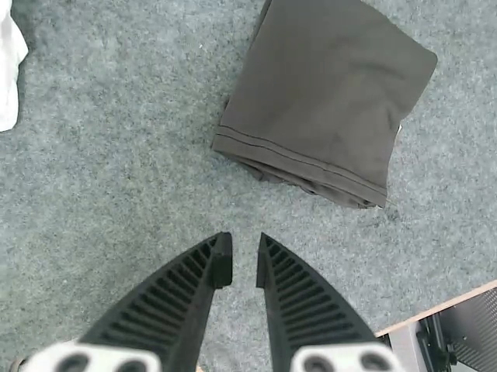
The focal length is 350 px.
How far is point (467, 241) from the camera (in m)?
0.342
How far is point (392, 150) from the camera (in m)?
0.320
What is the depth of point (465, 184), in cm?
34.0
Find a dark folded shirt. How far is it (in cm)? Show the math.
Position in the image: (327, 94)
Edges: (243, 65), (400, 123)
Span in the image = sqrt((400 - 243)**2 + (123 - 65)**2) = 167 px
Actual span ~ 14.3 cm
Distance = focal length * actual span / span in the image = 350 * 14.3 / 167 = 30.0 cm
